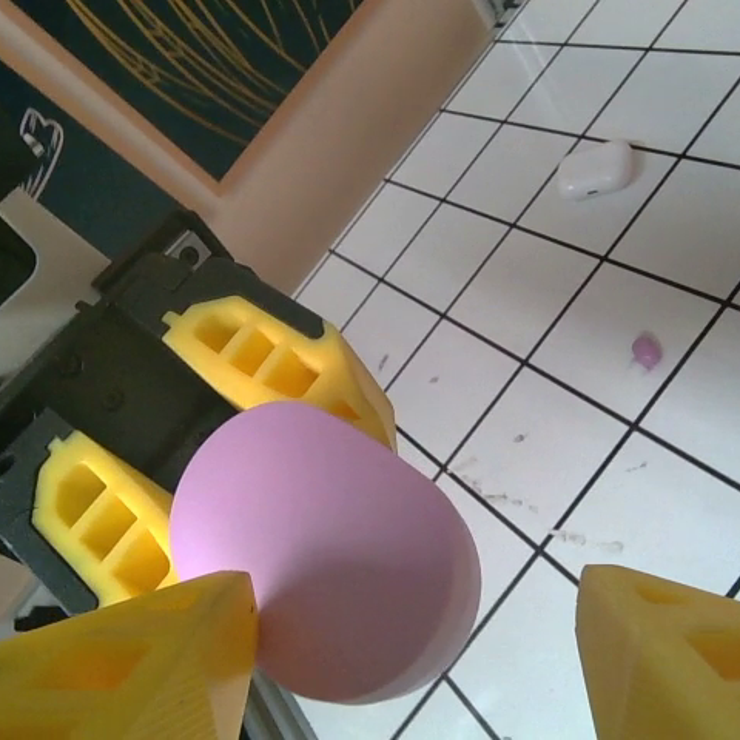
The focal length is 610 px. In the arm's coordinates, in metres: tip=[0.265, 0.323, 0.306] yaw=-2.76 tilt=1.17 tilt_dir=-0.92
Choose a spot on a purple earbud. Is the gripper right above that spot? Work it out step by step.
Purple earbud: pixel (646, 352)
Where the gripper would land: (419, 602)
Offset right in the picture ≈ 0.013 m
Offset up in the picture ≈ 0.220 m
Picture right, in the arm's axes = (cos(yaw), sin(yaw)) = (cos(-2.76), sin(-2.76)) = (-0.928, -0.372)
Picture up, in the arm's axes = (-sin(yaw), cos(yaw)) = (0.372, -0.928)
Move = offset right × picture right + offset up × picture up = 0.013 × (-0.928, -0.372) + 0.220 × (0.372, -0.928) = (0.070, -0.209) m
Target = tip + move = (0.265, 0.323) + (0.070, -0.209) = (0.335, 0.114) m
Distance to move = √(0.070² + (-0.209)²) = 0.220 m
Lined up (within 0.02 m)? 0.220 ≥ 0.02, so no
